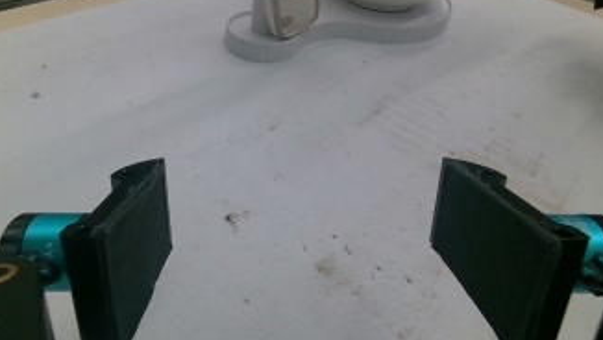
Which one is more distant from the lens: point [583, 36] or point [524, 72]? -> Comparing point [583, 36] with point [524, 72], the object at greater depth is point [583, 36].
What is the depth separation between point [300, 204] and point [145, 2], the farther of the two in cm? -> Depth-wise, point [145, 2] exceeds point [300, 204] by 13.6 centimeters.
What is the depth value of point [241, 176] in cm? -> Looking through the camera, point [241, 176] is about 21.6 centimeters away.
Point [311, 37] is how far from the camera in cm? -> Point [311, 37] sits 33.0 centimeters from the camera.
